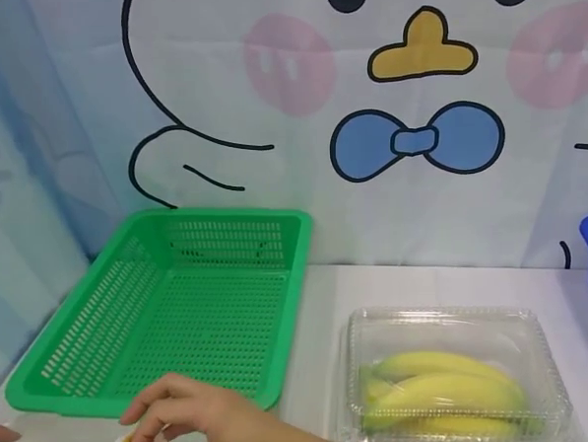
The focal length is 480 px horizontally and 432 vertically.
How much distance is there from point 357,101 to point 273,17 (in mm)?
130

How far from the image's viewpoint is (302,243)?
620 millimetres

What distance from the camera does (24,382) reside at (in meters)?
0.471

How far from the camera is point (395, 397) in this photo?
0.446 meters

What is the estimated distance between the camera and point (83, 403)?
0.517m

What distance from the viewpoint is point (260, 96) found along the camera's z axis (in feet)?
1.975

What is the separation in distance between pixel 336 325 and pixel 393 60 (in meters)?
0.366

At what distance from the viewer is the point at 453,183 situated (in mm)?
633

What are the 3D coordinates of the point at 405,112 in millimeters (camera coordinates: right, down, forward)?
(135, -144, 585)

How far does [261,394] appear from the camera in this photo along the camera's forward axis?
0.429 meters

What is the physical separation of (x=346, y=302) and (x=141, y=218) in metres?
0.315

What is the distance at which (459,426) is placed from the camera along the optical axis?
1.451ft

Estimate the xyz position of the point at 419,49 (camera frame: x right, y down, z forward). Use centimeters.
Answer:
(14.0, -20.7, 54.2)

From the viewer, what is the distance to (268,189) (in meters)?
0.673

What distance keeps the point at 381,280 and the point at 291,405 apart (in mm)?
259

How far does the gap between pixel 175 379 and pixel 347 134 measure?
1.228ft

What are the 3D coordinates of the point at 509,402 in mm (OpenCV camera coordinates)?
(220, 204, 452)

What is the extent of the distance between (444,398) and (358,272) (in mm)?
290
